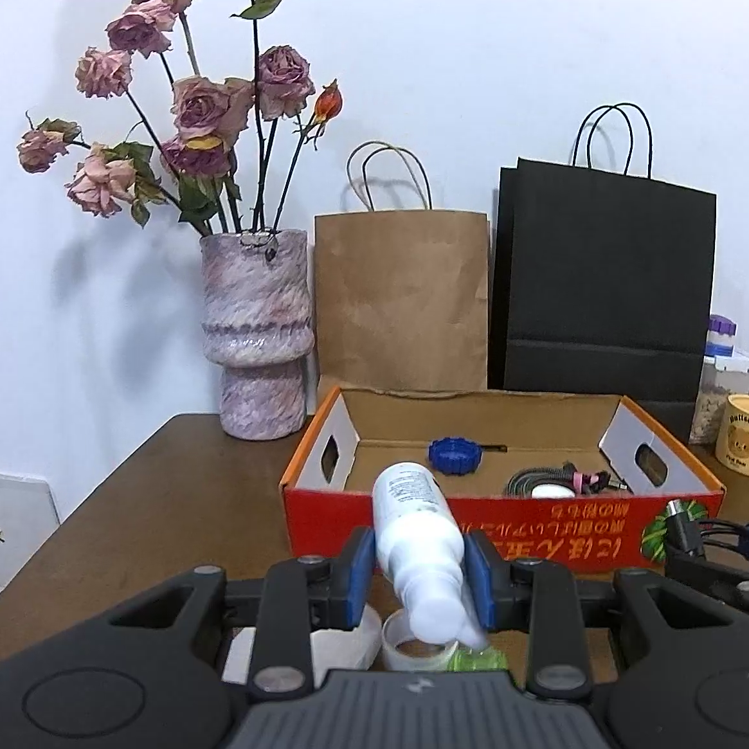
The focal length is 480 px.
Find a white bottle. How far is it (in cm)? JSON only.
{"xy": [418, 541], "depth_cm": 13.0}
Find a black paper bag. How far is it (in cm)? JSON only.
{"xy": [604, 260], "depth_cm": 48.0}
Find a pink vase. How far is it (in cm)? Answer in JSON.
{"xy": [258, 332], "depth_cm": 48.9}
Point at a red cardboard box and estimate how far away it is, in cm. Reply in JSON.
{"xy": [361, 431], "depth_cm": 53.5}
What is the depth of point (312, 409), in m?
0.620
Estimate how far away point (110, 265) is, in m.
0.568
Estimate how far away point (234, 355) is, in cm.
48.9
